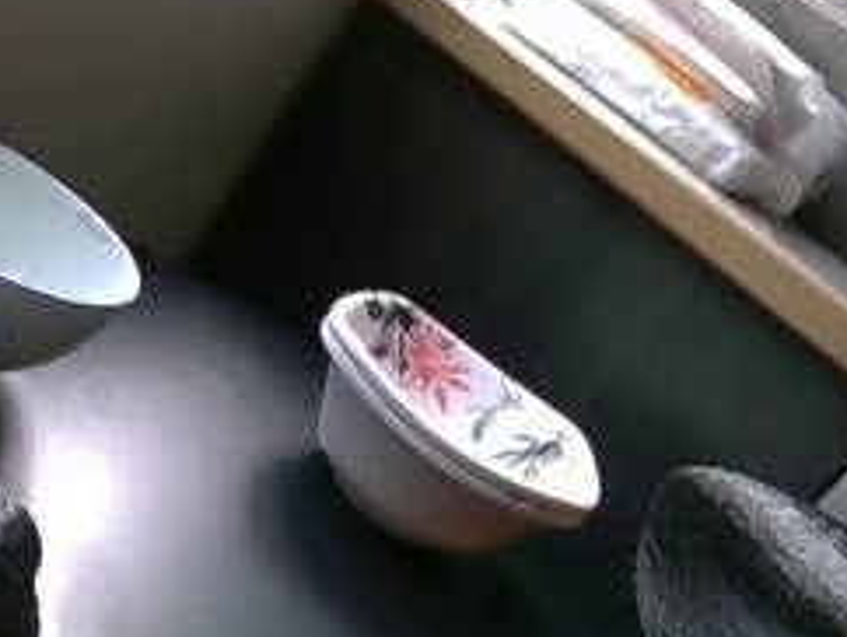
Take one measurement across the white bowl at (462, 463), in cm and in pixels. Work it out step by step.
True size ≈ 10.3 cm
Edge pixels: (330, 362), (547, 528)
Size in pixels = √((547 − 330)² + (528 − 362)²) = 273 px
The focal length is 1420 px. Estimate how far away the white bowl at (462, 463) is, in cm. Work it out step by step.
Depth = focal length × true size / size in pixels = 1420 × 10.3 / 273 = 53.6 cm
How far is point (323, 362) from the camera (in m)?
0.72
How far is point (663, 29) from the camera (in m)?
0.80
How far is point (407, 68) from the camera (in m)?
0.79
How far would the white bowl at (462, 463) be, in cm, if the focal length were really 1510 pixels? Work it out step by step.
Depth = focal length × true size / size in pixels = 1510 × 10.3 / 273 = 57.0 cm
